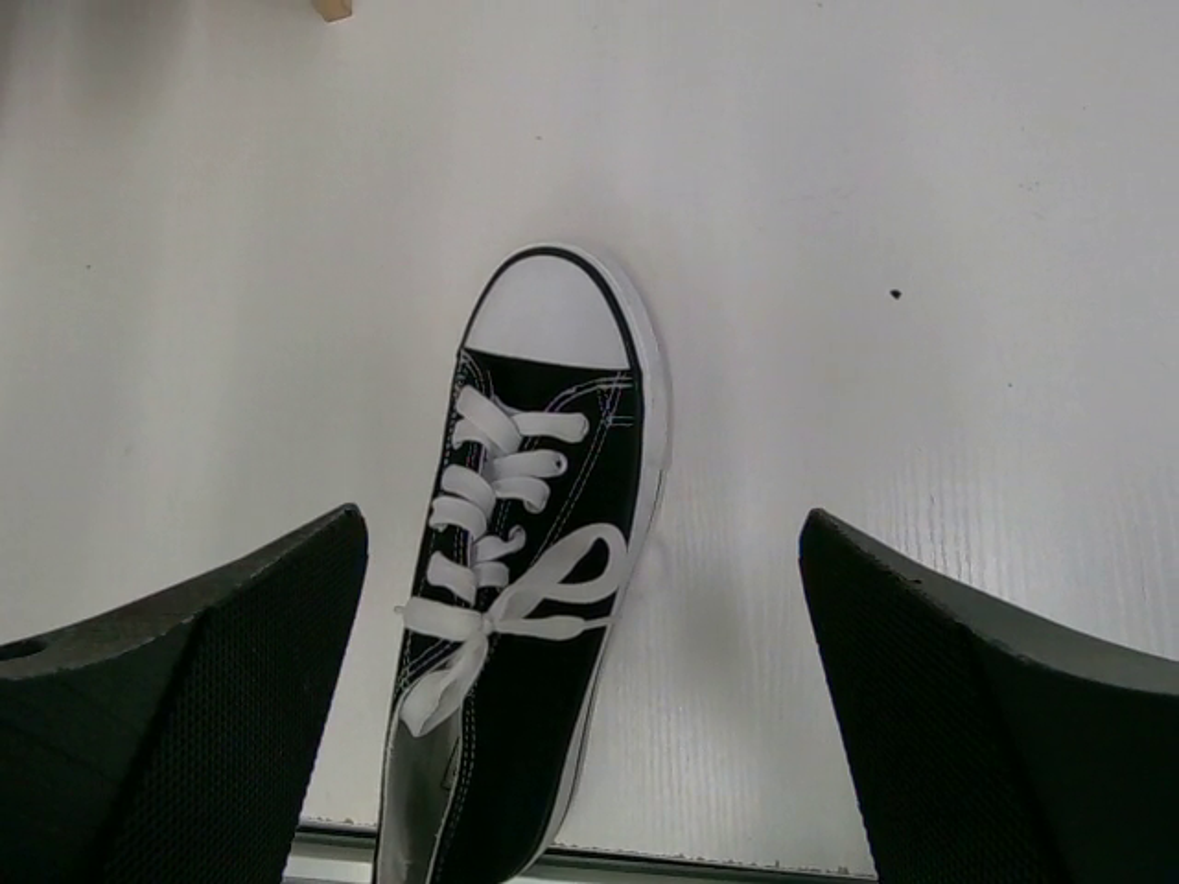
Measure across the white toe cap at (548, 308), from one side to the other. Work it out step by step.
Physical span ≈ 5.3 cm
Edges: (485, 298), (614, 319)
Span in the image = sqrt((614 - 485)^2 + (319 - 298)^2) = 131 px
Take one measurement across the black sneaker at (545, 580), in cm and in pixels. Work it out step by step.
Physical span ≈ 7.3 cm
Edges: (420, 553), (620, 597)
Span in the image = sqrt((620 - 420)^2 + (597 - 553)^2) = 205 px
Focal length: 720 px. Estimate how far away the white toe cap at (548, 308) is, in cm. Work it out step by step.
Depth = focal length * physical span / span in the image = 720 * 5.3 / 131 = 29.1 cm
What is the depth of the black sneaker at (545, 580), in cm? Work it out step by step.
Depth = focal length * physical span / span in the image = 720 * 7.3 / 205 = 25.6 cm
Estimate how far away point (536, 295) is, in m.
0.284
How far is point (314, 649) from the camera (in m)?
0.124
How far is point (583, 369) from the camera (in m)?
0.277
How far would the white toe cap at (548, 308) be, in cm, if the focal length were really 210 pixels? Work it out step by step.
Depth = focal length * physical span / span in the image = 210 * 5.3 / 131 = 8.5 cm
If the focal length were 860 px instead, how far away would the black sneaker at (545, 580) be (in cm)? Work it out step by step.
Depth = focal length * physical span / span in the image = 860 * 7.3 / 205 = 30.6 cm
